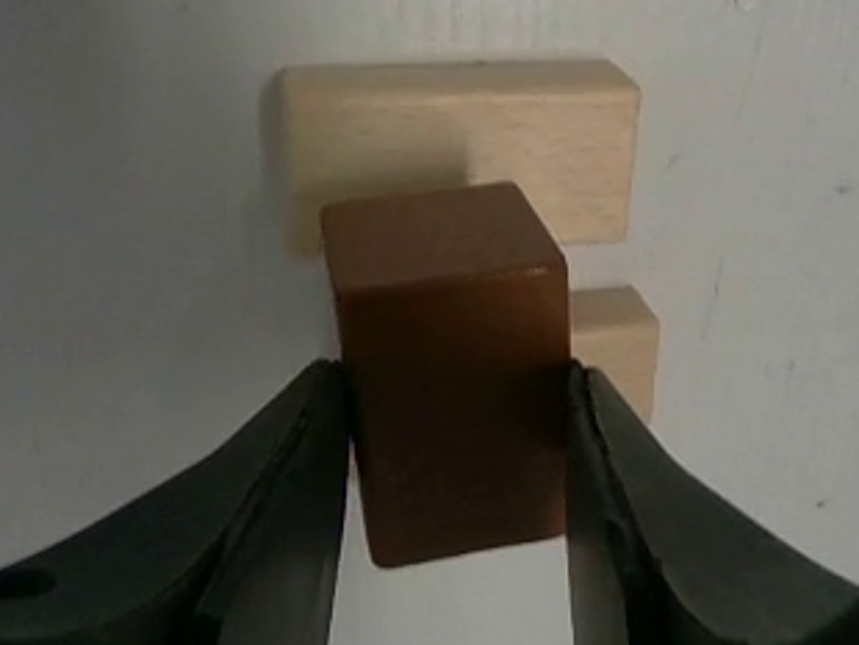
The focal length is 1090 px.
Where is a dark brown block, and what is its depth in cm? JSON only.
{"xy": [447, 275], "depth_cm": 13.8}
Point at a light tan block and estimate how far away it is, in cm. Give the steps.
Location: (550, 128)
Endpoints: (288, 161), (632, 151)
Span in pixels = √((632 − 288)² + (161 − 151)²) = 344 px
Real span ≈ 5.8 cm
Distance from the camera = focal length × real span / span in pixels = 1090 × 5.8 / 344 = 18.4 cm
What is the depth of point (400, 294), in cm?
13.7
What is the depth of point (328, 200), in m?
0.178
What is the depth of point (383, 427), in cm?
14.6
